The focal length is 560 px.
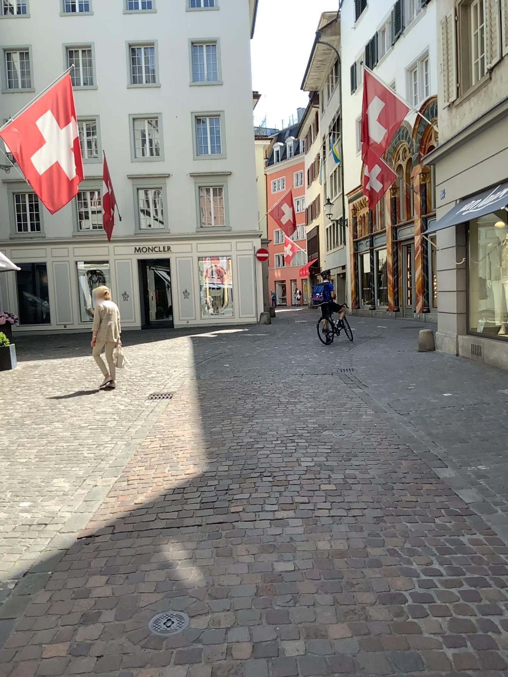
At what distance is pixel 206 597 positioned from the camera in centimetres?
271

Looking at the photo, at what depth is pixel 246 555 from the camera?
3104mm

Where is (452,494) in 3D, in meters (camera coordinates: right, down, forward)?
(1.38, 1.10, 3.94)

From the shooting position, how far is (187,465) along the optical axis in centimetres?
471

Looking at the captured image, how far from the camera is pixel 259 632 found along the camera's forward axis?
2.42m

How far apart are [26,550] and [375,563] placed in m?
2.02

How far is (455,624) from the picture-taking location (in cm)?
245

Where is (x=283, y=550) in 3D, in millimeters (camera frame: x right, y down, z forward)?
(157, 1192, 3146)

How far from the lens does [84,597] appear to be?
2.79 metres

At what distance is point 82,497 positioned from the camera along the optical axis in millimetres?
4113

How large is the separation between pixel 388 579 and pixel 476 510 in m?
1.14

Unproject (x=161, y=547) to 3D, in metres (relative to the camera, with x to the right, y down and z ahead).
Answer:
(-0.54, 1.22, 3.27)

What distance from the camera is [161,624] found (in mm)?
2521

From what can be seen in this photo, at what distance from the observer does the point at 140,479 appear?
4453mm
